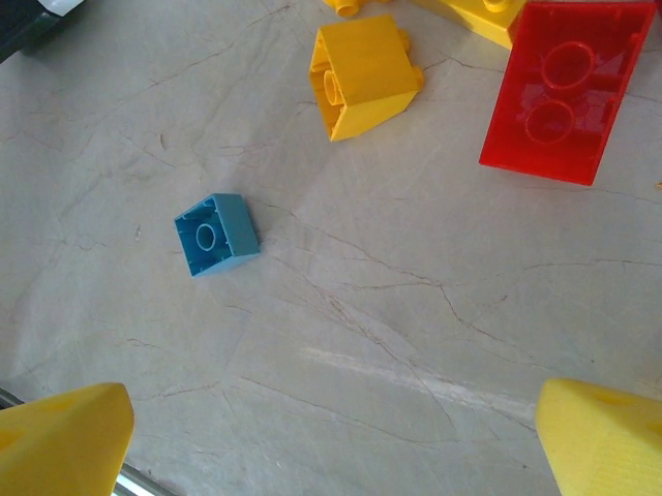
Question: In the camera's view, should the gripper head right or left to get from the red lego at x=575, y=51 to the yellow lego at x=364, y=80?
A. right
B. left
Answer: B.

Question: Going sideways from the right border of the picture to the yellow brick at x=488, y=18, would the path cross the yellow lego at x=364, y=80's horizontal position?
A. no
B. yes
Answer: A.

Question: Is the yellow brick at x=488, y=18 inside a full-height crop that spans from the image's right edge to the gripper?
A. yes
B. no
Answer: A.

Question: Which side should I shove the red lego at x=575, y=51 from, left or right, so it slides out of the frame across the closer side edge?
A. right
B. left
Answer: B.

